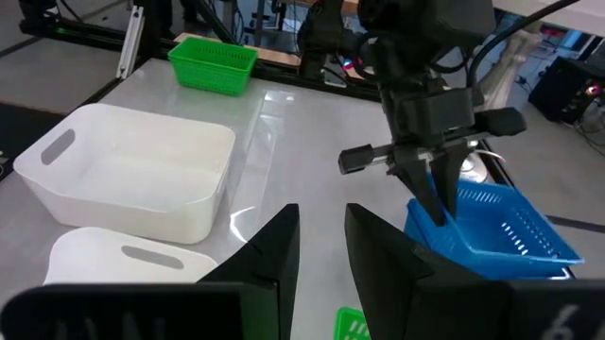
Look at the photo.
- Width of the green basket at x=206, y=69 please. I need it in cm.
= 15.5
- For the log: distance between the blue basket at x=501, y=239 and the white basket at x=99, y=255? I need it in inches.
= 17.4
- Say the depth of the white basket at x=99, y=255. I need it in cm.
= 26.0
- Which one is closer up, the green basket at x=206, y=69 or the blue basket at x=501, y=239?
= blue basket
